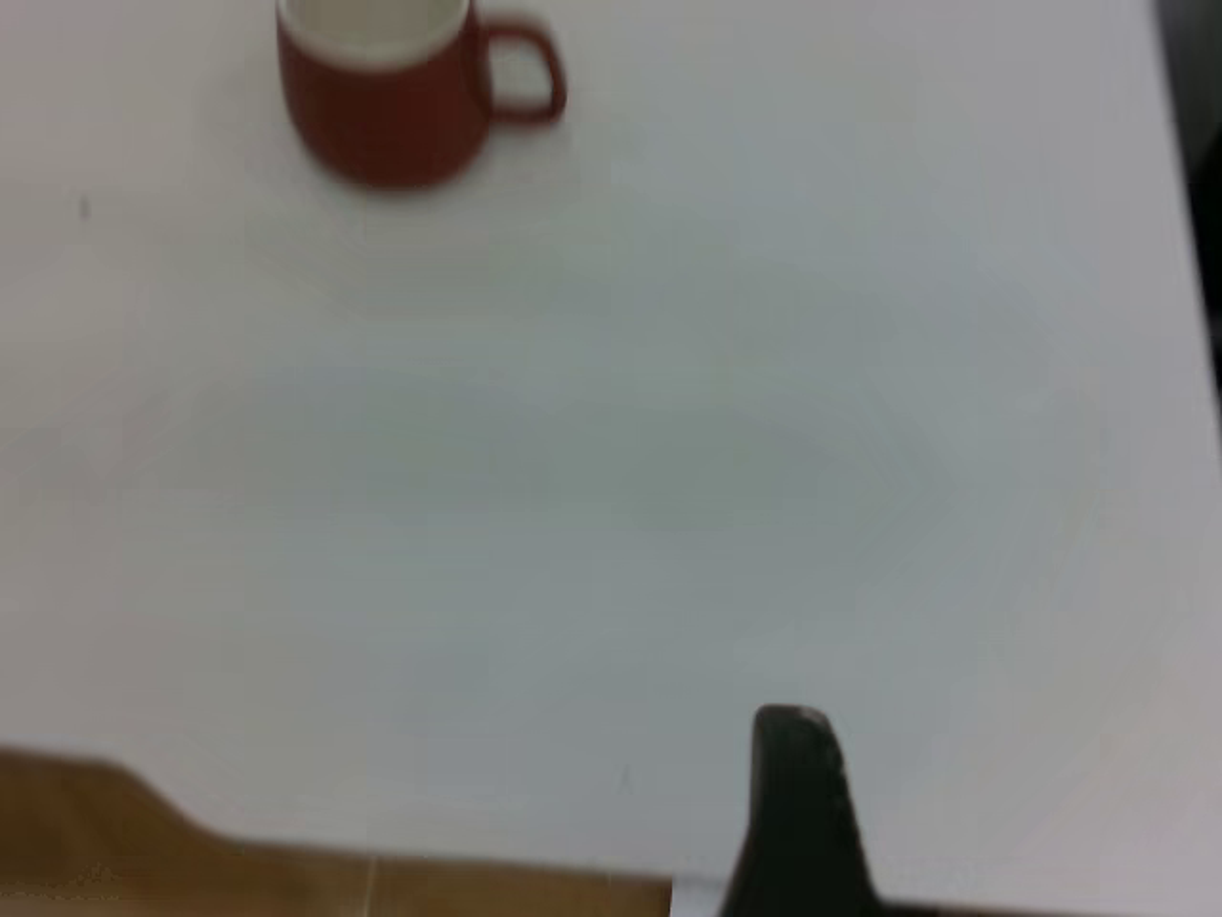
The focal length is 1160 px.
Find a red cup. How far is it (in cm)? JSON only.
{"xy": [388, 81], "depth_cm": 46.8}
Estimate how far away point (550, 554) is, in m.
0.467
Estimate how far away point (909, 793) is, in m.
0.436
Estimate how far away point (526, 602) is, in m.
0.459
